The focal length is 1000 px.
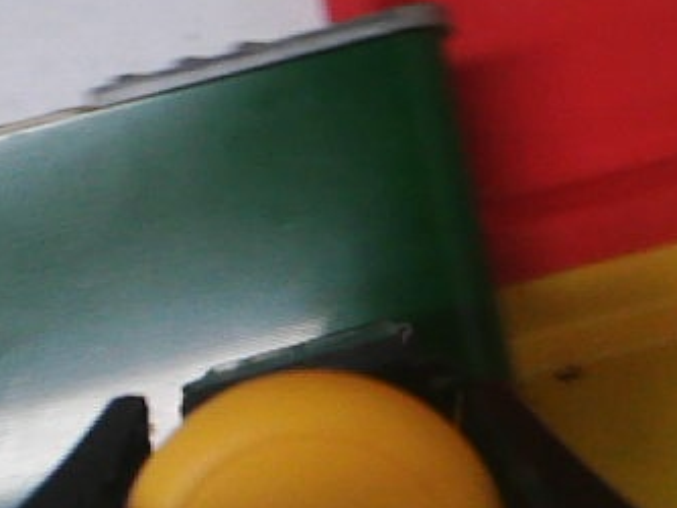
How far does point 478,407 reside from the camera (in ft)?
0.352

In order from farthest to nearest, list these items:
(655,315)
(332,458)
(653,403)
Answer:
1. (653,403)
2. (655,315)
3. (332,458)

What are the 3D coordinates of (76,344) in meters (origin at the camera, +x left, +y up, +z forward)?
(0.056, -0.019, 0.215)

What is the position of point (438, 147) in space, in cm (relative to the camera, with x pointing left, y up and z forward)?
(-2.2, 2.3, 21.7)

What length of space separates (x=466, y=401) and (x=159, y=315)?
0.117m

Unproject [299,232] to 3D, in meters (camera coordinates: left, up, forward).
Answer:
(0.008, 0.005, 0.213)

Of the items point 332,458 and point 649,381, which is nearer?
point 332,458

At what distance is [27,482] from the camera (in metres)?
0.213

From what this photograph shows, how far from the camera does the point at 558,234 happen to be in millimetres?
250

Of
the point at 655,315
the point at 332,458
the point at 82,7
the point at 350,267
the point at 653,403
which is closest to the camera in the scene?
the point at 332,458

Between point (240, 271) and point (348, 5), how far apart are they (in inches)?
3.45

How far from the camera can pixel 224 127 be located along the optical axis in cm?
21.7

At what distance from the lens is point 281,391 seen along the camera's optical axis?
9.1 cm

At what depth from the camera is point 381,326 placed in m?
0.205

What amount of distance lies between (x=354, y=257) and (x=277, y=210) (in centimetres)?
1.9

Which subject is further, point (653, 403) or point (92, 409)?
point (653, 403)

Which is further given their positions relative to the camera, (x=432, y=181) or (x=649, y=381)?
(x=649, y=381)

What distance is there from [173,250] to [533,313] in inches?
3.57

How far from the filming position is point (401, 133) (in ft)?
0.706

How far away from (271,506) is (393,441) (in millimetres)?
12

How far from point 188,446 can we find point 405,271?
4.94 inches

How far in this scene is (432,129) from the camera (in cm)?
21.7

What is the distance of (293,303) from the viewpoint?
0.212 m
